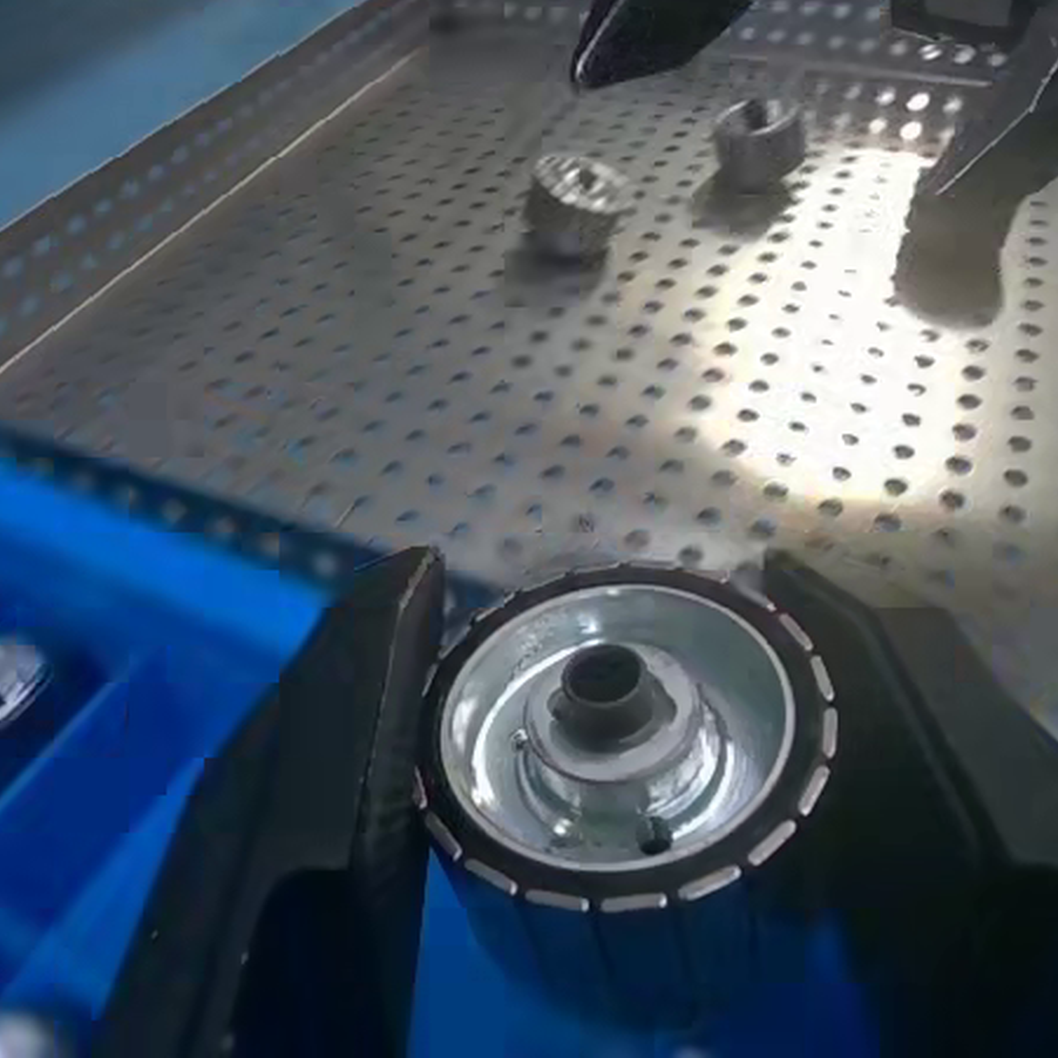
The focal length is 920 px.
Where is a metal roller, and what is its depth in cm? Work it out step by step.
Pixel: (632, 719)
Edge pixels: (579, 1012), (659, 569)
Size in pixels = sqrt((659 - 579)**2 + (1012 - 569)**2) = 450 px
Physical size ~ 4.2 cm
Depth = focal length * physical size / size in pixels = 920 * 4.2 / 450 = 8.6 cm
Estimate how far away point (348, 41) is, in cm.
46.0
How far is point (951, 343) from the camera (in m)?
0.293
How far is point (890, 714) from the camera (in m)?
0.072
